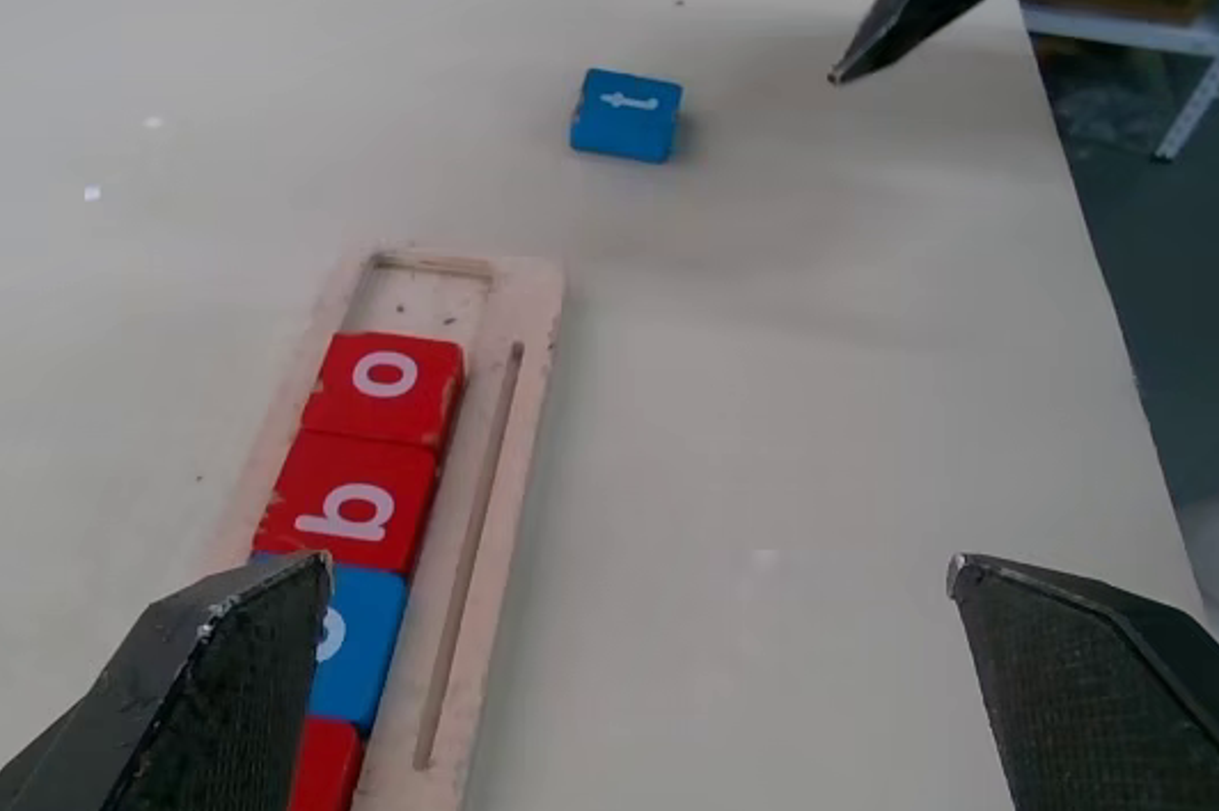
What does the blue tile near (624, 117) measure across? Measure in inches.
My estimate is 1.1 inches.

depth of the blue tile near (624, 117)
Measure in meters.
It's 0.262 meters away.

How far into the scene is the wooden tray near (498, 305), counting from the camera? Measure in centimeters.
Roughly 22.4 centimeters.

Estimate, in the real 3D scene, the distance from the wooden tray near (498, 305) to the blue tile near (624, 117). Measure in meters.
0.082 meters or so.

